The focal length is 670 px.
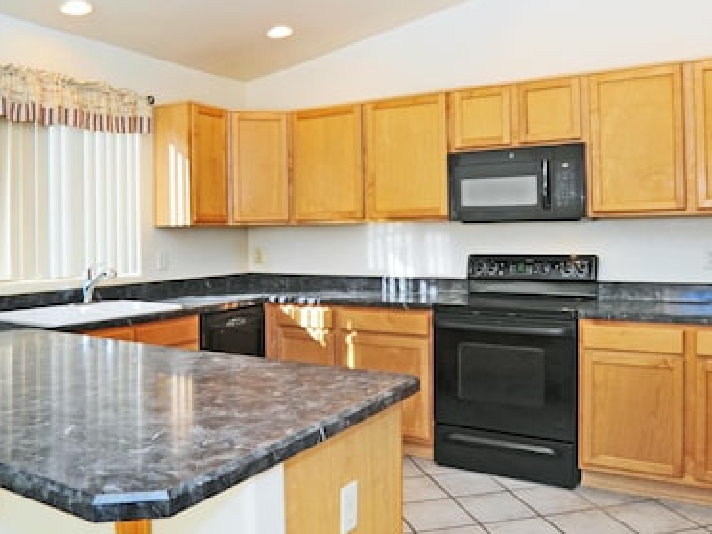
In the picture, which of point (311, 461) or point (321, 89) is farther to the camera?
point (321, 89)

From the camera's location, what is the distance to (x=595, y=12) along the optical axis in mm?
3881

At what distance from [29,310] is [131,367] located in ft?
6.26

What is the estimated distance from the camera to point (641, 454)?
320cm

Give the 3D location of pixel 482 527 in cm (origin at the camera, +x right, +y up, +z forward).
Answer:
(54, -112, 290)

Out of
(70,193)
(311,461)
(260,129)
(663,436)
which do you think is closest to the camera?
(311,461)

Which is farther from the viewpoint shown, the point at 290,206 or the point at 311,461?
the point at 290,206

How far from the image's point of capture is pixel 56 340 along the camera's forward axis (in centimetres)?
235

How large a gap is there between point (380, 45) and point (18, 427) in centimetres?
383

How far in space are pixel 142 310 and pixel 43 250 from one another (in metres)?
0.67

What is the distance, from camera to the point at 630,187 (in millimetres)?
3477

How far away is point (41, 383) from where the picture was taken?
1657mm

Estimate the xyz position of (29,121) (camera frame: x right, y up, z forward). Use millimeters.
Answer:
(-1707, 756, 3481)

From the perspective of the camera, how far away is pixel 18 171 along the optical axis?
3472 millimetres

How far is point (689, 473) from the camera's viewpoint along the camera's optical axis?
10.2 ft

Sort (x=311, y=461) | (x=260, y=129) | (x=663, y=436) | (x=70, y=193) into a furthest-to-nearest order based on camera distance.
(x=260, y=129), (x=70, y=193), (x=663, y=436), (x=311, y=461)

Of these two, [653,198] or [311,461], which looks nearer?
[311,461]

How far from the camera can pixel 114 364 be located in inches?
74.6

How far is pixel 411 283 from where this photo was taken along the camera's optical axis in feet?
14.6

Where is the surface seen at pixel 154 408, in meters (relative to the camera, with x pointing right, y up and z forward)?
(-0.42, -0.30, 1.40)

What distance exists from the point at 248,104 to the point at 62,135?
5.48 feet

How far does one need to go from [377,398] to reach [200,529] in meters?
0.47

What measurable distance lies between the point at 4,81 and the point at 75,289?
113 centimetres
